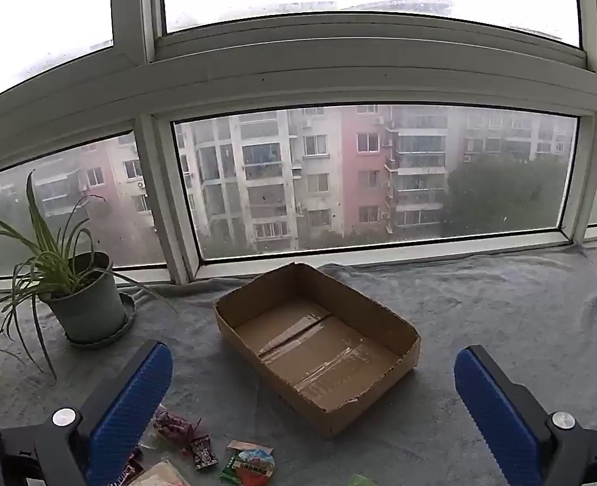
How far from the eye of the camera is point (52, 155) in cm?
54.7

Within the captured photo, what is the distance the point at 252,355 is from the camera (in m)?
0.401

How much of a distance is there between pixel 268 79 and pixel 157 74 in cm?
17.1

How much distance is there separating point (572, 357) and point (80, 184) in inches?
36.39

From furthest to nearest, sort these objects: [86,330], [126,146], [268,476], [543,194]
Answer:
[543,194], [126,146], [86,330], [268,476]

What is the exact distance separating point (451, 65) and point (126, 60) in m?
0.506

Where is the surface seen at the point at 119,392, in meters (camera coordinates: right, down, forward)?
(-0.052, 0.042, 0.081)

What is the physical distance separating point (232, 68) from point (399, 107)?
0.945ft

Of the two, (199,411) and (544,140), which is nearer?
(199,411)

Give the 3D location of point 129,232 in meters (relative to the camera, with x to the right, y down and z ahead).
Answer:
(-0.346, -0.022, 0.639)

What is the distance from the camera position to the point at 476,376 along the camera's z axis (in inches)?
3.68

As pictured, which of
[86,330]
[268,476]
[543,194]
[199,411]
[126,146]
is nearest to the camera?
[268,476]

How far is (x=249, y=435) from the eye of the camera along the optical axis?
1.164 ft

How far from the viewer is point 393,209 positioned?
2.090ft

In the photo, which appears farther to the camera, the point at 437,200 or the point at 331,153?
the point at 437,200

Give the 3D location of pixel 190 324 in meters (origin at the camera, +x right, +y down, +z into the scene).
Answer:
(-0.181, 0.135, 0.542)

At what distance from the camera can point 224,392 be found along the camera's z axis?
0.416 metres

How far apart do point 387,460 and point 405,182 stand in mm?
474

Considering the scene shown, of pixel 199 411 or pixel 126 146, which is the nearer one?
pixel 199 411

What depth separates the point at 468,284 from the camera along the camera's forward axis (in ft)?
1.859

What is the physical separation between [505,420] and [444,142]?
594 millimetres

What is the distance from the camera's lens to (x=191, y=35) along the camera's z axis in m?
0.461

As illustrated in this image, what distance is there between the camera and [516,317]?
47.4 cm
